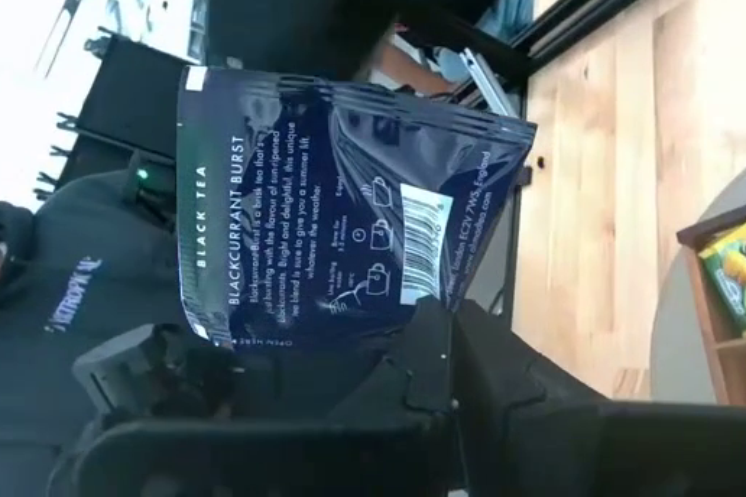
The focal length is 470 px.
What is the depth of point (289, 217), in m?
0.117
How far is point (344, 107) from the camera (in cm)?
11.4
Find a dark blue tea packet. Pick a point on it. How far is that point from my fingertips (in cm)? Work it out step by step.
Where the fingertips would meet: at (447, 319), depth: about 10.9 cm
Dark blue tea packet: at (346, 178), depth: about 11.7 cm
Ahead = object depth - fingertip depth = 11.7 - 10.9 = 0.8 cm
Right of the fingertips: about -2.4 cm
Down from the fingertips: about -3.4 cm
Total distance = sqrt(ahead^2 + right^2 + down^2) = sqrt(0.8^2 + (-2.4)^2 + (-3.4)^2) = 4.2 cm
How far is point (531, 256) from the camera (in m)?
0.580
